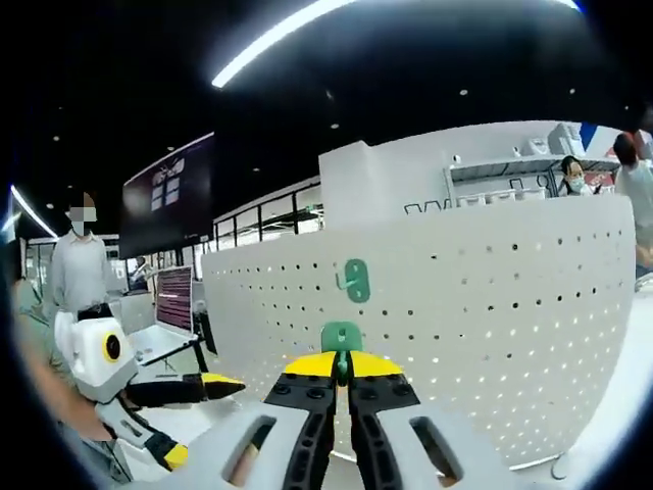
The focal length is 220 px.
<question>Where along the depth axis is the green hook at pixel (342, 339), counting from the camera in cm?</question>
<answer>12.0</answer>
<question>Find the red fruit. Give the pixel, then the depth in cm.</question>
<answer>no red fruit visible</answer>
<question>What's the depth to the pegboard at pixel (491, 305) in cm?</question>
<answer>15.2</answer>
